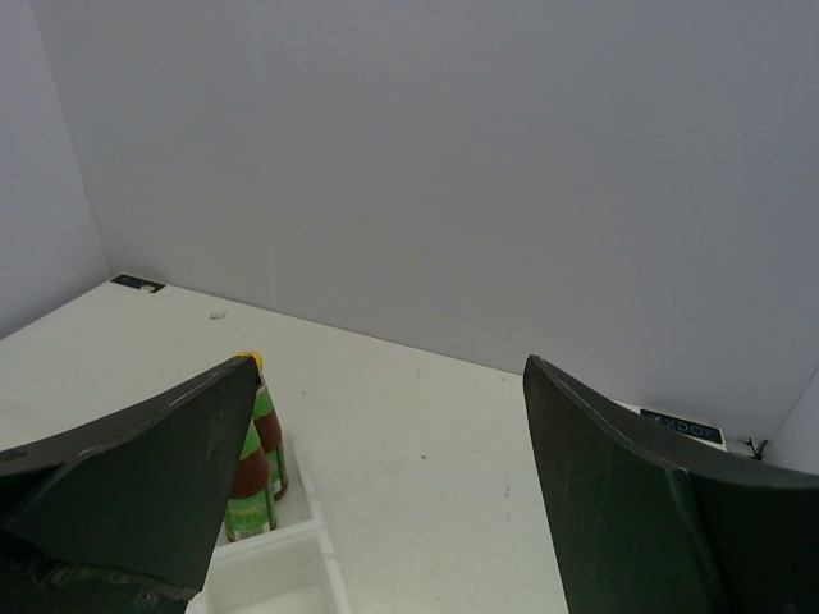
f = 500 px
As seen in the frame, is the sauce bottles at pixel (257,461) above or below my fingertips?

Below

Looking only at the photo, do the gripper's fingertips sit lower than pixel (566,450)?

No

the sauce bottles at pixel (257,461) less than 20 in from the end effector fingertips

Yes

